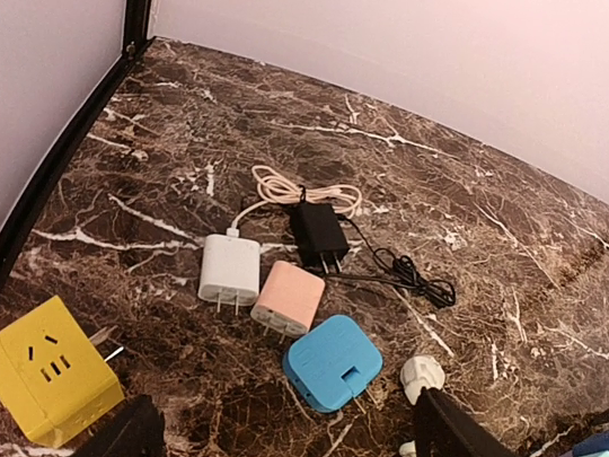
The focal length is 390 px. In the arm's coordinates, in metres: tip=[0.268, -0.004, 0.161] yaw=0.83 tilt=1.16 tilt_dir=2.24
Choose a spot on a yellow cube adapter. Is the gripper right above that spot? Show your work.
Yellow cube adapter: pixel (47, 371)
Spot straight below the gripper: (204, 454)
Gap right in the image ≈ -0.091 m
Gap up in the image ≈ 0.024 m
Image right, in the arm's axes = (cos(yaw), sin(yaw)) = (cos(0.83), sin(0.83)) = (0.675, 0.738)
Image up, in the arm's axes = (-sin(yaw), cos(yaw)) = (-0.738, 0.675)
Move = gap right · image right + gap up · image up = -0.091 · (0.675, 0.738) + 0.024 · (-0.738, 0.675) = (-0.079, -0.051) m
Goal = tip + move = (0.268, -0.004) + (-0.079, -0.051) = (0.189, -0.055) m
Length of the move = √((-0.079)² + (-0.051)²) = 0.094 m
Lined up (within 0.02 m)? 0.094 ≥ 0.02, so no
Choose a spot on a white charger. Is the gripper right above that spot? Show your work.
White charger: pixel (228, 270)
Spot straight below the gripper: (204, 454)
Gap right in the image ≈ 0.003 m
Gap up in the image ≈ 0.124 m
Image right, in the arm's axes = (cos(yaw), sin(yaw)) = (cos(0.83), sin(0.83)) = (0.675, 0.738)
Image up, in the arm's axes = (-sin(yaw), cos(yaw)) = (-0.738, 0.675)
Move = gap right · image right + gap up · image up = 0.003 · (0.675, 0.738) + 0.124 · (-0.738, 0.675) = (-0.089, 0.086) m
Goal = tip + move = (0.268, -0.004) + (-0.089, 0.086) = (0.179, 0.082) m
Length of the move = √((-0.089)² + 0.086²) = 0.124 m
Lined up (within 0.02 m)? 0.124 ≥ 0.02, so no
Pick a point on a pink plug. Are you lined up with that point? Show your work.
Pink plug: pixel (289, 298)
Spot straight below the gripper: (204, 454)
Gap right in the image ≈ 0.047 m
Gap up in the image ≈ 0.108 m
Image right, in the arm's axes = (cos(yaw), sin(yaw)) = (cos(0.83), sin(0.83)) = (0.675, 0.738)
Image up, in the arm's axes = (-sin(yaw), cos(yaw)) = (-0.738, 0.675)
Move = gap right · image right + gap up · image up = 0.047 · (0.675, 0.738) + 0.108 · (-0.738, 0.675) = (-0.048, 0.108) m
Goal = tip + move = (0.268, -0.004) + (-0.048, 0.108) = (0.220, 0.104) m
Length of the move = √((-0.048)² + 0.108²) = 0.118 m
Lined up (within 0.02 m)? 0.118 ≥ 0.02, so no
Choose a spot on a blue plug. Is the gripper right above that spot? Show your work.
Blue plug: pixel (332, 362)
Spot straight below the gripper: (204, 454)
Gap right in the image ≈ 0.082 m
Gap up in the image ≈ 0.067 m
Image right, in the arm's axes = (cos(yaw), sin(yaw)) = (cos(0.83), sin(0.83)) = (0.675, 0.738)
Image up, in the arm's axes = (-sin(yaw), cos(yaw)) = (-0.738, 0.675)
Move = gap right · image right + gap up · image up = 0.082 · (0.675, 0.738) + 0.067 · (-0.738, 0.675) = (0.006, 0.106) m
Goal = tip + move = (0.268, -0.004) + (0.006, 0.106) = (0.274, 0.102) m
Length of the move = √(0.006² + 0.106²) = 0.106 m
Lined up (within 0.02 m)? 0.106 ≥ 0.02, so no
